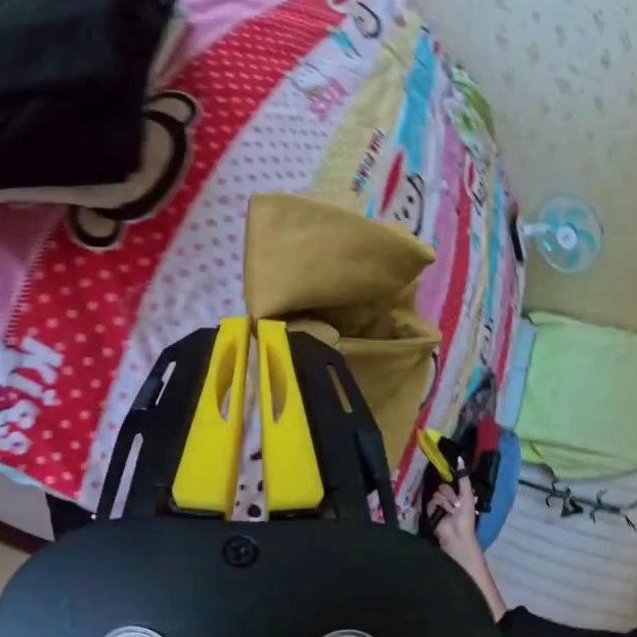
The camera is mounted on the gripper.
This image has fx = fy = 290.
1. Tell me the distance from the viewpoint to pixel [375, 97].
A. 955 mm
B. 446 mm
B
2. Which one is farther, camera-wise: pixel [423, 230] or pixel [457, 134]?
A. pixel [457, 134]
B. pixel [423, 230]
A
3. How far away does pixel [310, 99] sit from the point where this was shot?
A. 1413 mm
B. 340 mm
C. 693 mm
B
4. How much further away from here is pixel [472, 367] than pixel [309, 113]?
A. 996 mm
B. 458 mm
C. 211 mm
B
